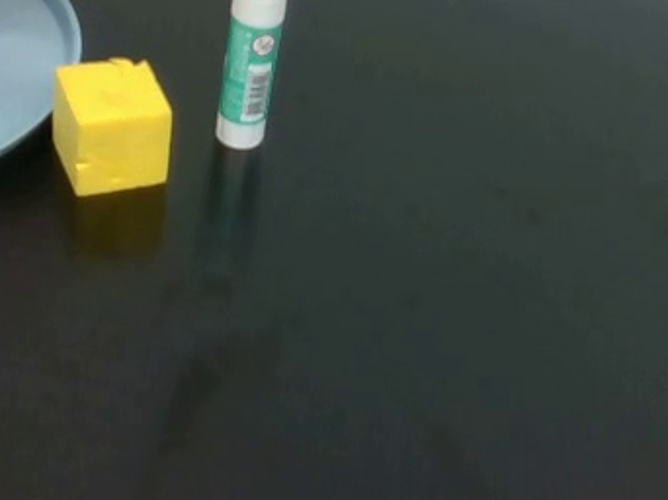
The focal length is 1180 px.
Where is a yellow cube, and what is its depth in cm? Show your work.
Position in the image: (110, 114)
Opposite edges: (103, 62), (121, 188)
Size in pixels = √((121 − 103)² + (188 − 62)²) = 127 px
True size ≈ 4.1 cm
Depth = focal length × true size / size in pixels = 1180 × 4.1 / 127 = 38.1 cm
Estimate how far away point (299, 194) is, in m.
0.398
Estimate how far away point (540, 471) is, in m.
0.337
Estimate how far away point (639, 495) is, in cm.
34.0
